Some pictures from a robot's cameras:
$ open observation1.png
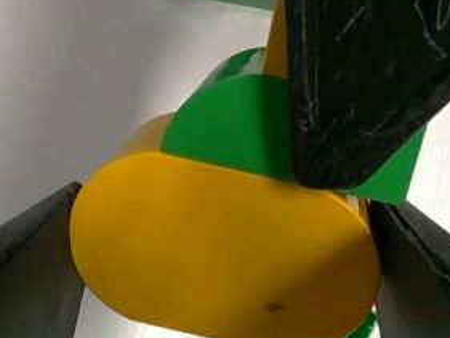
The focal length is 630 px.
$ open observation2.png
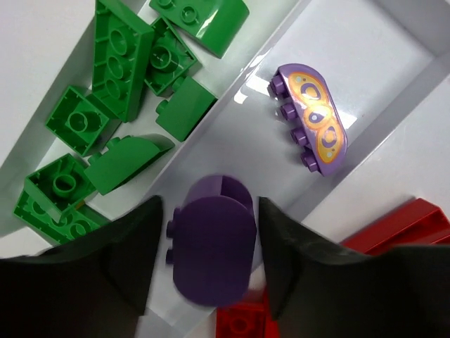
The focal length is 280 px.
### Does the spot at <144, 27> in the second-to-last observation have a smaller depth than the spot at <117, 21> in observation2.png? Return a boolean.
false

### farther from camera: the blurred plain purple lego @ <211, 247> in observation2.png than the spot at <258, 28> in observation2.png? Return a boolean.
false

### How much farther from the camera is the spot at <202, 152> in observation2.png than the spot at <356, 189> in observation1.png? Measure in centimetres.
6.7 cm

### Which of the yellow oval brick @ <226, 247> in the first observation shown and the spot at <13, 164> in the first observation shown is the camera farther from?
the spot at <13, 164> in the first observation shown

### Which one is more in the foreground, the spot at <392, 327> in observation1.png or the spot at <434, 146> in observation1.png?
the spot at <392, 327> in observation1.png

